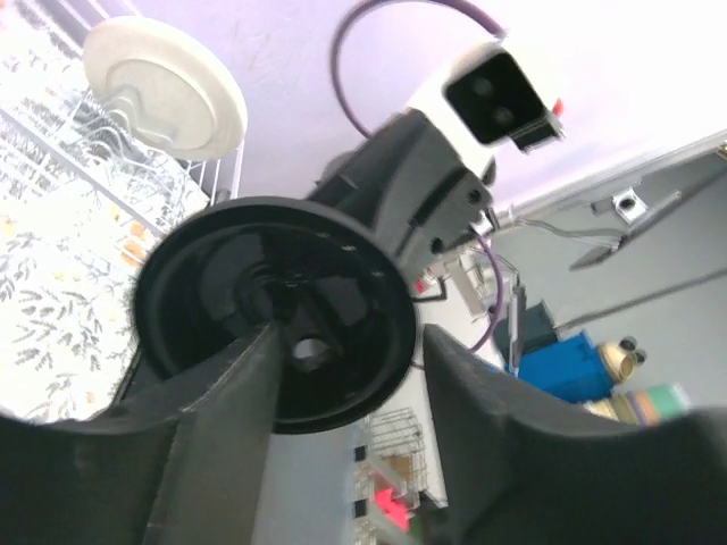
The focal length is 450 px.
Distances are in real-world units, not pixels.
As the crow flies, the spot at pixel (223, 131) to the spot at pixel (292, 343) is four hundred ninety-five millimetres.
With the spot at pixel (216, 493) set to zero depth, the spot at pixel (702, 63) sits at five hundred seventy-three millimetres.
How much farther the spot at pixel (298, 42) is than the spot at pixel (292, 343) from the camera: five hundred one millimetres.
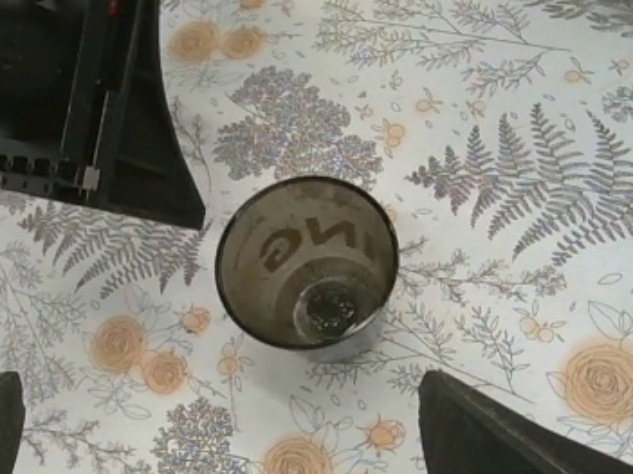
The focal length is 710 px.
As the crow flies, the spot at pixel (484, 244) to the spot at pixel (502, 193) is thirty-four millimetres.
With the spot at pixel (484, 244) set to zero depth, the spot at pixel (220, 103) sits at eighty-six millimetres.
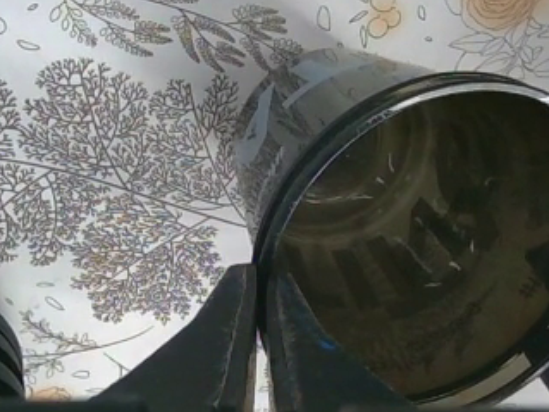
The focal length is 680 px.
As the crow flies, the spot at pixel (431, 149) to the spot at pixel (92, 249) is one hundred twenty-eight millimetres.
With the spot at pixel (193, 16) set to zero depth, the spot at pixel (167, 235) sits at thirty-nine millimetres.
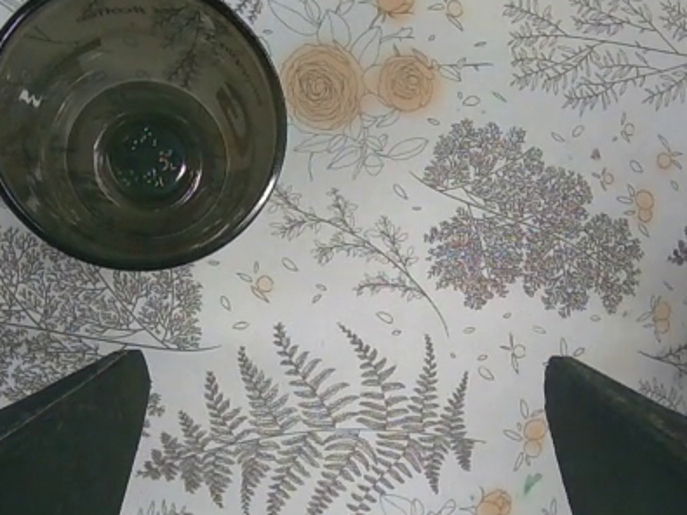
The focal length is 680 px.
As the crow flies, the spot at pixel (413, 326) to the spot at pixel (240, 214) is one hundred thirty-four millimetres.
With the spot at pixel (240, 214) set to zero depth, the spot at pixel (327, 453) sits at ninety-eight millimetres.
